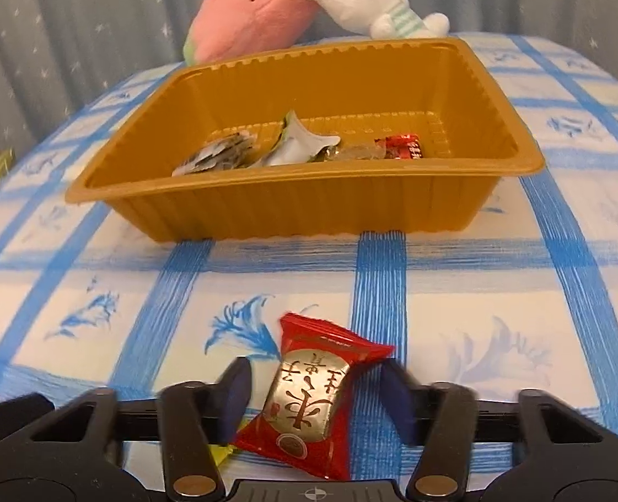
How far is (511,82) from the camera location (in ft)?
1.30

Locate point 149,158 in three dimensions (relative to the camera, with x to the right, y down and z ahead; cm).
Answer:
(-12.0, -7.1, 29.0)

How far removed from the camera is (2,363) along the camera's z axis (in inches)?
8.06

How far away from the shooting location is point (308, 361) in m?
0.13

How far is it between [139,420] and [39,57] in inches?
38.43

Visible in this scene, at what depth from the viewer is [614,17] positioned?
517mm

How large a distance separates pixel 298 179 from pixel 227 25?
34.6cm

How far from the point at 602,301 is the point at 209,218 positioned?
0.742ft

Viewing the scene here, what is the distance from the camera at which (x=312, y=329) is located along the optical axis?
0.14 metres

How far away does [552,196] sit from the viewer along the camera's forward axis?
0.24 m

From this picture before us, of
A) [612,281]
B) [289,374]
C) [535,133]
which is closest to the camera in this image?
[289,374]

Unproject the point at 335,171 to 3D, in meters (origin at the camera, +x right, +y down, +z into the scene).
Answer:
(0.012, -0.036, 0.186)

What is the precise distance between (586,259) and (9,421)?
0.29 meters

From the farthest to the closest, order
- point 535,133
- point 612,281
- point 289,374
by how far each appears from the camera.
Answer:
point 535,133 → point 612,281 → point 289,374

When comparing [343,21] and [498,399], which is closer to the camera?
[498,399]

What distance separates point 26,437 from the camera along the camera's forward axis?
0.06m

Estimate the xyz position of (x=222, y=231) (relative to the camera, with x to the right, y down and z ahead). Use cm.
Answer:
(-5.3, -1.2, 25.1)

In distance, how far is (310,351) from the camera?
13.1cm

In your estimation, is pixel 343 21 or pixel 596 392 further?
pixel 343 21

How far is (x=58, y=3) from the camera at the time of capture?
2.102 ft

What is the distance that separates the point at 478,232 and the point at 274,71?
22.8 centimetres

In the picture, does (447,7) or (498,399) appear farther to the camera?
(447,7)

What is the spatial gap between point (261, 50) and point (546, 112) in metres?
0.34
